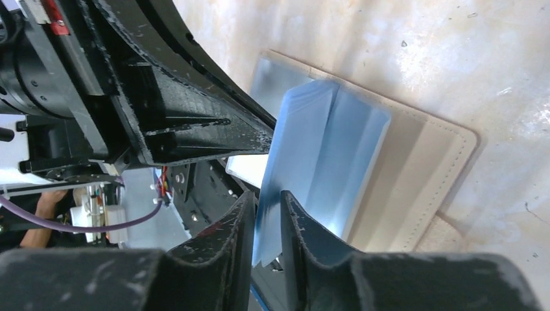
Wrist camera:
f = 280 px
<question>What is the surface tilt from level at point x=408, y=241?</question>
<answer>about 0°</answer>
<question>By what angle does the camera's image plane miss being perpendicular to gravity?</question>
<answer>about 51°</answer>
